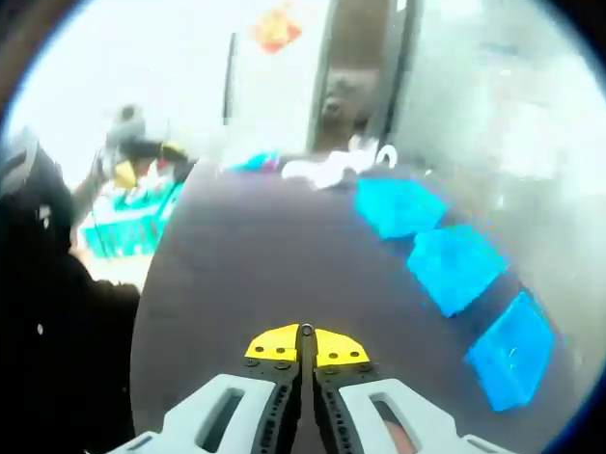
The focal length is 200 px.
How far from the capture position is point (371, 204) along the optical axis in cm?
34.4

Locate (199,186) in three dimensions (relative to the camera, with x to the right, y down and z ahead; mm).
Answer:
(-229, -90, 404)

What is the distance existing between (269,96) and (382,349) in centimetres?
167.7

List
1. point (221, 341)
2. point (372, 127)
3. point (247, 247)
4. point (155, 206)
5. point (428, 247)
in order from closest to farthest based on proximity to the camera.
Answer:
point (221, 341) < point (428, 247) < point (247, 247) < point (372, 127) < point (155, 206)

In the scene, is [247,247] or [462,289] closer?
[462,289]

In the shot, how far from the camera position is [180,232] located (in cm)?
28.2

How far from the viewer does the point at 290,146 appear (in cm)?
163.6

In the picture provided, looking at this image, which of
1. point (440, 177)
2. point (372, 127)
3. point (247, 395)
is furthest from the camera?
point (372, 127)

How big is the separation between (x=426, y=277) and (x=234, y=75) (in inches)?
67.42

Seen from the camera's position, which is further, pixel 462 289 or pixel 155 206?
pixel 155 206

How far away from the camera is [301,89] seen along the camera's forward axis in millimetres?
1334

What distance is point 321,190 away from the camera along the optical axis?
43.4cm

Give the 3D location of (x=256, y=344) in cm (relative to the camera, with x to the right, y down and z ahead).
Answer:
(-2.2, 5.2, 7.9)

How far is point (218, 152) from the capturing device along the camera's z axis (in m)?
1.576

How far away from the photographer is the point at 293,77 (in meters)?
1.267

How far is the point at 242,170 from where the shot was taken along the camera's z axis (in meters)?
0.484

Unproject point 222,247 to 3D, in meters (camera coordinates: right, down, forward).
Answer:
(-0.112, 0.028, 0.269)

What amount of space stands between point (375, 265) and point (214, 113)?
1.678 meters

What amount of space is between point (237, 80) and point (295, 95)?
1.575 feet

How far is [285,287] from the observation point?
8.98 inches

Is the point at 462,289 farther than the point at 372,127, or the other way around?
the point at 372,127

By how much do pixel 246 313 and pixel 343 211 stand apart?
9.95 inches

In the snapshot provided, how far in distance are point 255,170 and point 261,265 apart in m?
0.312
